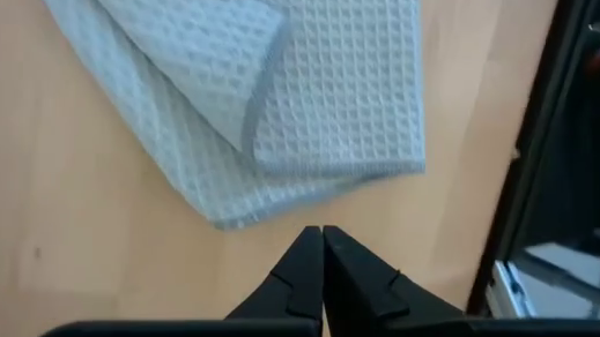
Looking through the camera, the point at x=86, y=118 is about 17 cm away.
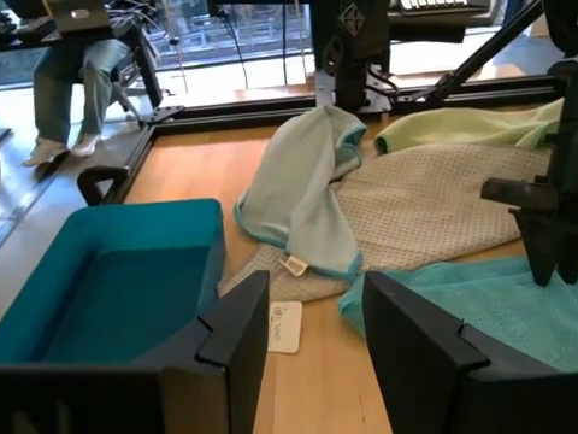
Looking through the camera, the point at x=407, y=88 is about 72 cm away.
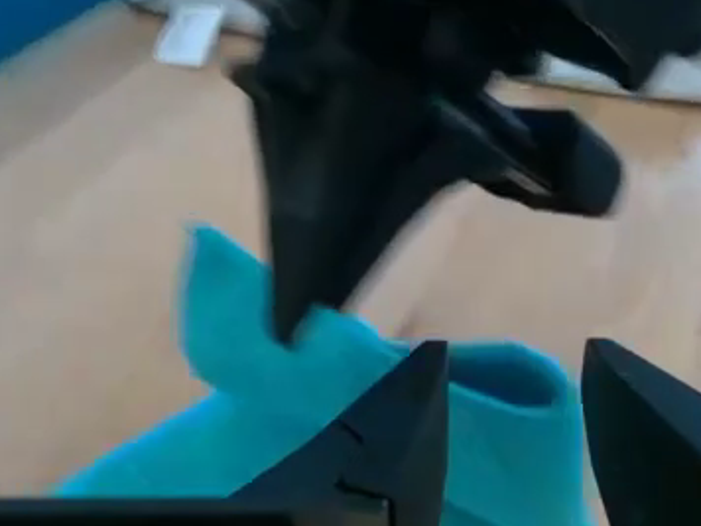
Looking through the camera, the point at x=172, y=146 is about 39 cm away.
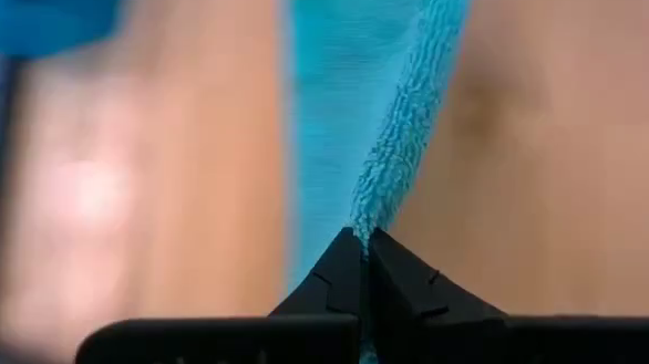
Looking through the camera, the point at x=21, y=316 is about 37 cm away.
